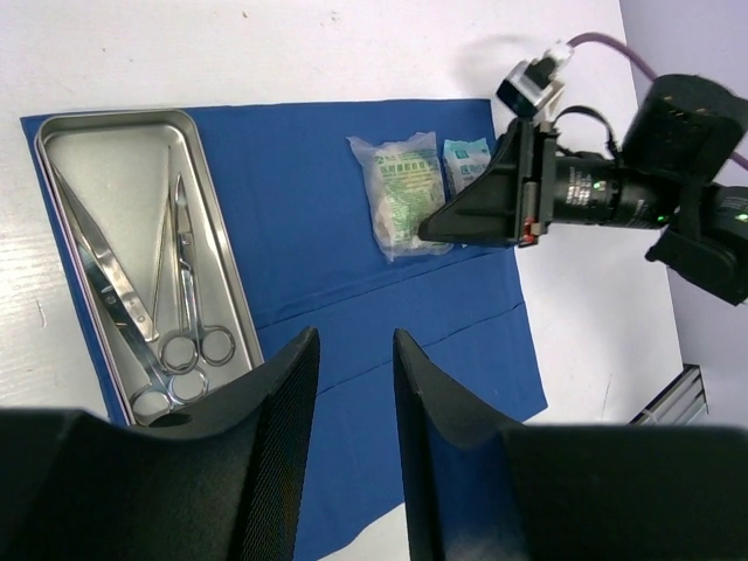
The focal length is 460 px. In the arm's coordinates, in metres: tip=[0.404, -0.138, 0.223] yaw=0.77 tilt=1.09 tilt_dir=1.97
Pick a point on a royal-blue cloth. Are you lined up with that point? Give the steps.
Royal-blue cloth: at (286, 174)
Where the gripper would land if lowered vertically: (198, 330)
Offset right in the picture: about 0.061 m
Offset up in the picture: about 0.123 m
Picture right, in the arm's axes = (cos(yaw), sin(yaw)) = (cos(0.77), sin(0.77)) = (0.718, 0.696)
Picture up, in the arm's axes = (-sin(yaw), cos(yaw)) = (-0.696, 0.718)
Move = offset right * picture right + offset up * picture up = 0.061 * (0.718, 0.696) + 0.123 * (-0.696, 0.718) = (-0.042, 0.131) m
Target = tip + move = (0.404, -0.138) + (-0.042, 0.131) = (0.362, -0.007) m
Distance to move = sqrt((-0.042)^2 + 0.131^2) = 0.138 m
Lined up (within 0.02 m)? 0.138 >= 0.02, so no
